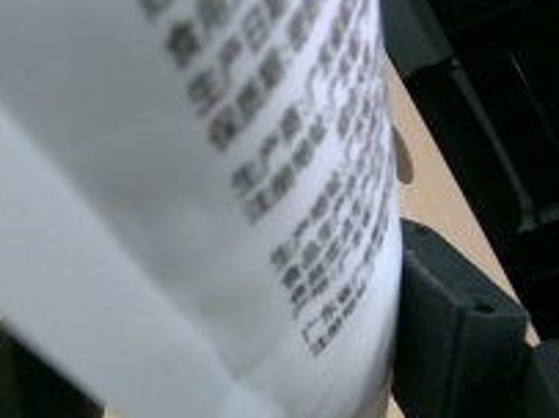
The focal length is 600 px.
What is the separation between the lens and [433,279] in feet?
0.279

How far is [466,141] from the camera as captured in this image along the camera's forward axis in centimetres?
122.9

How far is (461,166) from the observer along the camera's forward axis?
1177 millimetres

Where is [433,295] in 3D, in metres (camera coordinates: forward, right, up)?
(0.083, 0.020, -0.012)

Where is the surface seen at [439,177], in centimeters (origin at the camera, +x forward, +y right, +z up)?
(47.8, 11.9, 2.4)

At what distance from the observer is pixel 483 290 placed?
0.274 ft

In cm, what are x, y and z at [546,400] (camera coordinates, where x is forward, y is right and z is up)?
(6.9, 2.8, -2.1)

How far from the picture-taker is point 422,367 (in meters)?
0.086

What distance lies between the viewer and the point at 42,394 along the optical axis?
69mm

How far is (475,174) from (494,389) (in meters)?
1.183

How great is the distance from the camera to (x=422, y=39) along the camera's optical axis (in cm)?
146.8

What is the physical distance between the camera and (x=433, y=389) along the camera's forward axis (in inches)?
3.26

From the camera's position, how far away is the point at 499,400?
80mm
